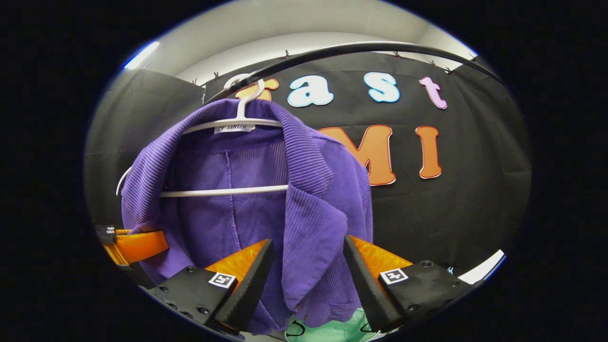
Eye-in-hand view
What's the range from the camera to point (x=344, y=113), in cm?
72.2 centimetres

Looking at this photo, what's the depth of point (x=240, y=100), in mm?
173 millimetres

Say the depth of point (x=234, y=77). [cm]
18.3 centimetres

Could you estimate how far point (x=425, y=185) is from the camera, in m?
0.653 metres

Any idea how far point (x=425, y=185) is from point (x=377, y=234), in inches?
16.2 inches

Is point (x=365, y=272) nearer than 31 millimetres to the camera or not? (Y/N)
N

